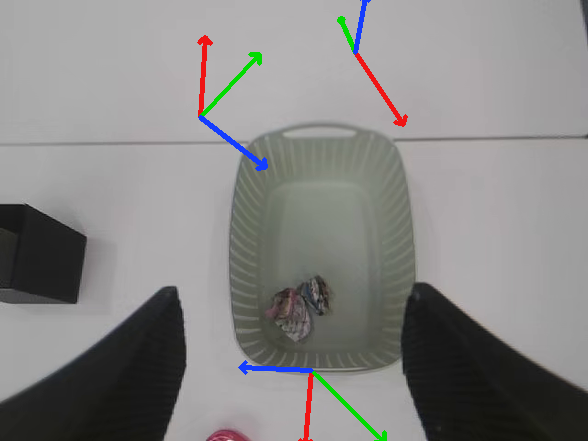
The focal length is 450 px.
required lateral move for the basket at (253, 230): Left.
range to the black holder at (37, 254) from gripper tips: 385 mm.
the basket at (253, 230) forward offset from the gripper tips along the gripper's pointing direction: 308 mm.
